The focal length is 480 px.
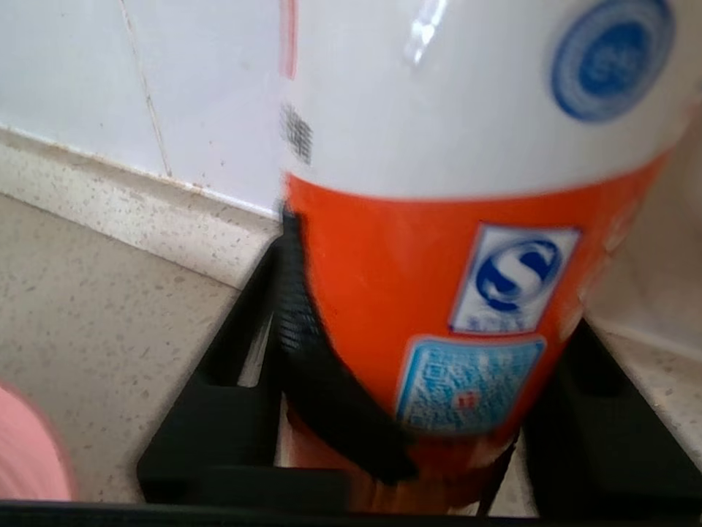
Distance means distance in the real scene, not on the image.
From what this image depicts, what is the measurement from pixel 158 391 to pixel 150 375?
1.2 cm

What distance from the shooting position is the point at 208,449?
6.9cm

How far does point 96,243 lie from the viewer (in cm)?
31.1

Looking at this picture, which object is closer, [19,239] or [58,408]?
[58,408]

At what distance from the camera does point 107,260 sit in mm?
299

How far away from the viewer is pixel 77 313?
267mm

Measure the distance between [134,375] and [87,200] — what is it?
130mm

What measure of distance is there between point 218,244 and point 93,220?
0.11m

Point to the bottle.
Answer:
[466, 146]

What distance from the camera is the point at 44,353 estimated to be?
0.25 meters

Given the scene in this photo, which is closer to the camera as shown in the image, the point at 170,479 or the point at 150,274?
the point at 170,479

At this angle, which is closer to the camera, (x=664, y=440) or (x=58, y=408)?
(x=664, y=440)

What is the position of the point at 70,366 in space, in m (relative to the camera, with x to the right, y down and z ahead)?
(-0.143, 0.053, 0.240)

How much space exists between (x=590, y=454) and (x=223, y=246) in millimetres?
225

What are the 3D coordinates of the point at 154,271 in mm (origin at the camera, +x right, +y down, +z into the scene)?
(-121, 5, 292)

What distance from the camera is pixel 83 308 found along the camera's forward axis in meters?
0.27

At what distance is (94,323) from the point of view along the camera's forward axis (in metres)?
0.26

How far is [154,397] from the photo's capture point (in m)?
0.23
